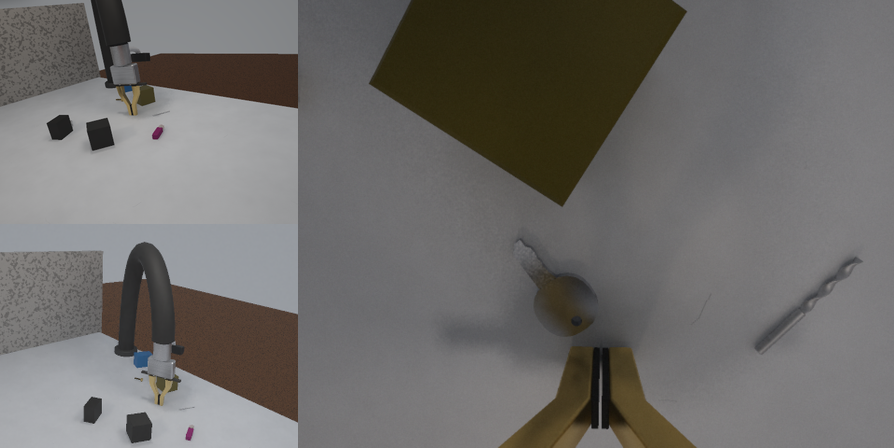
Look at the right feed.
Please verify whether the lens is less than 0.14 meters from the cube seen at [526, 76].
Yes
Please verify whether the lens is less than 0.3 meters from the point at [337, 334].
Yes
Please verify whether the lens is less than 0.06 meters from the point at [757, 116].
No
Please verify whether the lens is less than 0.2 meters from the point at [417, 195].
Yes
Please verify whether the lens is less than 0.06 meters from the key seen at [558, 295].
No
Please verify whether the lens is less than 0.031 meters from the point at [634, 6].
No
